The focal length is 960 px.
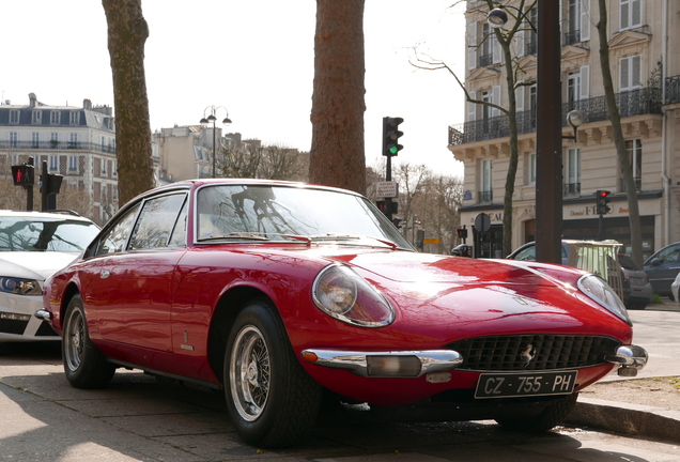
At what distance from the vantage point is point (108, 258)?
682 cm

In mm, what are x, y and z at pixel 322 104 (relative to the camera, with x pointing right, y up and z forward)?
(-195, 1399, 10641)

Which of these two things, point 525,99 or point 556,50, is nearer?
point 556,50

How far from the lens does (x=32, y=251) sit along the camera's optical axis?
10.3 meters

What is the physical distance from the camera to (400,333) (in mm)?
4348

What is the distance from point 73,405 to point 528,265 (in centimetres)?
302

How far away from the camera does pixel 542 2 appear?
767 cm

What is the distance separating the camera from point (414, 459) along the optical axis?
4695 mm

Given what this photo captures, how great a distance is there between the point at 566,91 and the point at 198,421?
3972 centimetres

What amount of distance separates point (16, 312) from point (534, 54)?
3947cm

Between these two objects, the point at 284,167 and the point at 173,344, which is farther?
the point at 284,167

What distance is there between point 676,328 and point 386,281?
33.7ft

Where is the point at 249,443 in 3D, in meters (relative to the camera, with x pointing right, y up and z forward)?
(-0.46, -1.07, 4.86)

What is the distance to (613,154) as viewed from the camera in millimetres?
40094

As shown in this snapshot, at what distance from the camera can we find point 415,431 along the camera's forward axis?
18.3ft

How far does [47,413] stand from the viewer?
5852 mm

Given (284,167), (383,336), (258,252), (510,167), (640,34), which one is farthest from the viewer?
(284,167)

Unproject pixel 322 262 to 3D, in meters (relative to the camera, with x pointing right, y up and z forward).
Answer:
(-0.09, -0.15, 4.73)

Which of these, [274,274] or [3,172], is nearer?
[274,274]

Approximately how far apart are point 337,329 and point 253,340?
666 mm

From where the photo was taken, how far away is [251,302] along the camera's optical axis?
4953mm

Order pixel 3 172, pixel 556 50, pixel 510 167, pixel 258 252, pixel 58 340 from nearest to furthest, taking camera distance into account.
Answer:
pixel 258 252, pixel 556 50, pixel 58 340, pixel 510 167, pixel 3 172

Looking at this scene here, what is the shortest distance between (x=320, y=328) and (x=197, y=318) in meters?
1.13
